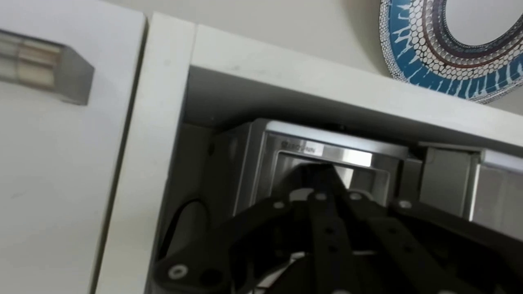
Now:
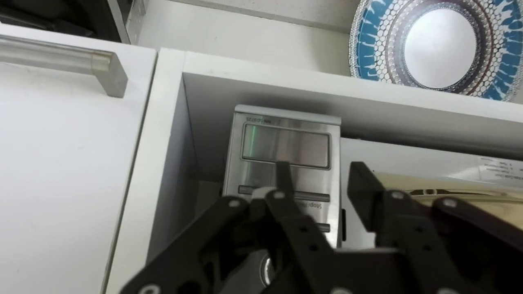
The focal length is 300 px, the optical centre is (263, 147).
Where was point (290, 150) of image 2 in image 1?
hidden
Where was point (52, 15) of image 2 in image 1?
out of view
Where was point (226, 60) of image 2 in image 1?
[263, 48]
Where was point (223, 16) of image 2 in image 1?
out of view
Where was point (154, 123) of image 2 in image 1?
[141, 153]
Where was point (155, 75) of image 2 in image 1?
[143, 66]
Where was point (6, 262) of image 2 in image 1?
out of view
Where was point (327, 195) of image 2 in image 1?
hidden
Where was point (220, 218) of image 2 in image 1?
on the gripper
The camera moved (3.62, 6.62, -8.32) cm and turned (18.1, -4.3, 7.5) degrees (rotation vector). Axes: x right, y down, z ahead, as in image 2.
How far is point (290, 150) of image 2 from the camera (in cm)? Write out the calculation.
In image 1: hidden, so can't triangulate
Depth by eye ≈ 22.8 cm
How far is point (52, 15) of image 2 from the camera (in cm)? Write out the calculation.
In image 1: out of view, so can't triangulate
Depth by eye ≈ 41.7 cm
